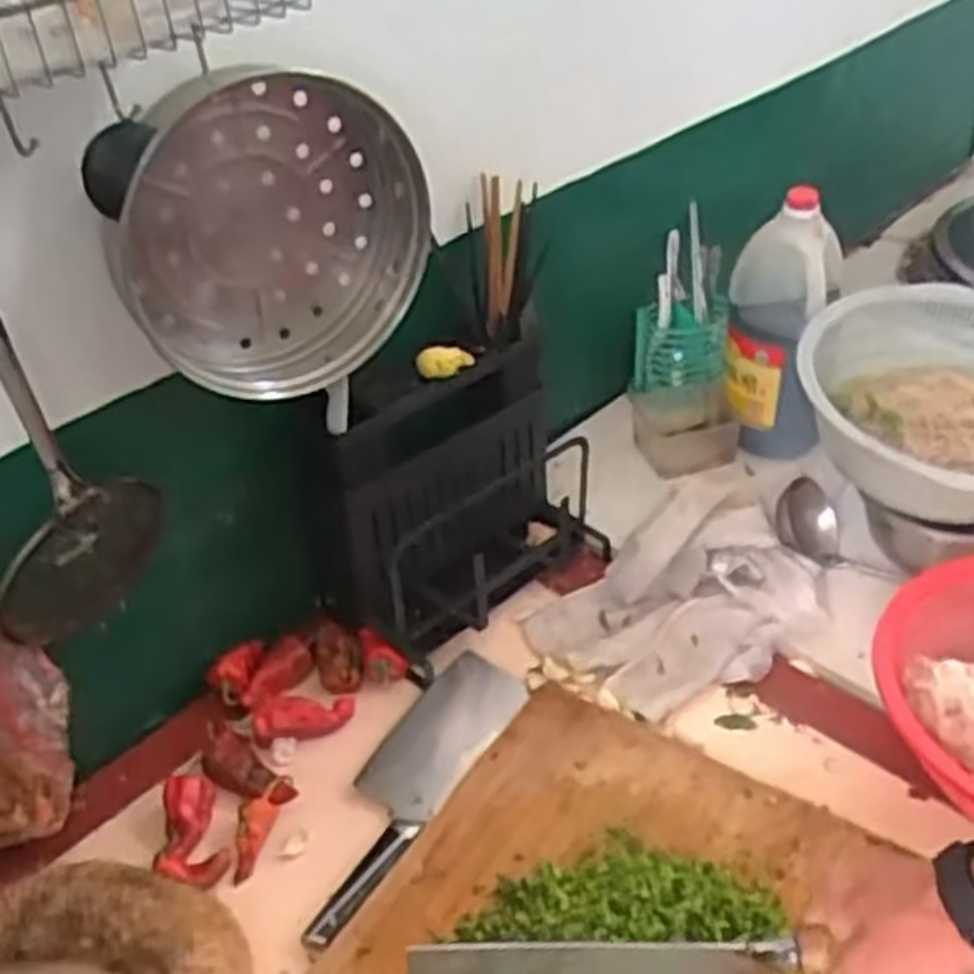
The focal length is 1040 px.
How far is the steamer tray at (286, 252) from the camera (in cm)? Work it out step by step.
Edge pixels: (267, 66), (267, 402)
True size ≈ 25.7 cm
Size in pixels = 402 - 66 = 336 px
Distance from the camera = focal length · true size / size in pixels = 1040 · 25.7 / 336 = 79.5 cm
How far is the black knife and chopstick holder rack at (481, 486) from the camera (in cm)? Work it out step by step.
Edge pixels: (340, 567), (589, 446)
True size ≈ 26.7 cm
Size in pixels = √((589 - 340)² + (567 - 446)²) = 277 px
Distance from the camera = focal length · true size / size in pixels = 1040 · 26.7 / 277 = 100.2 cm
